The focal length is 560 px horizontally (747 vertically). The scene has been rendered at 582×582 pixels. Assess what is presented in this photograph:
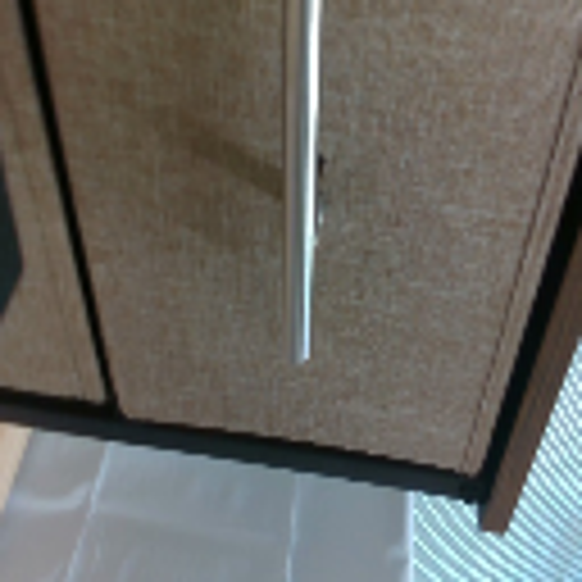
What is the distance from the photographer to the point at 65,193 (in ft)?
0.823

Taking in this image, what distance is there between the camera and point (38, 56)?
22.2 centimetres

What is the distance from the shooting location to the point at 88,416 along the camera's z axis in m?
0.322

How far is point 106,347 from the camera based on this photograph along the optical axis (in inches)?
11.58

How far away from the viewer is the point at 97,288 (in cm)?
27.3

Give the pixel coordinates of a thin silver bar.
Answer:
[302, 184]

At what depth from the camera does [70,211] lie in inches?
10.07

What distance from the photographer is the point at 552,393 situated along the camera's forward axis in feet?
0.883

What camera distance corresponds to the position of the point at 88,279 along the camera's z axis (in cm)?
27.6
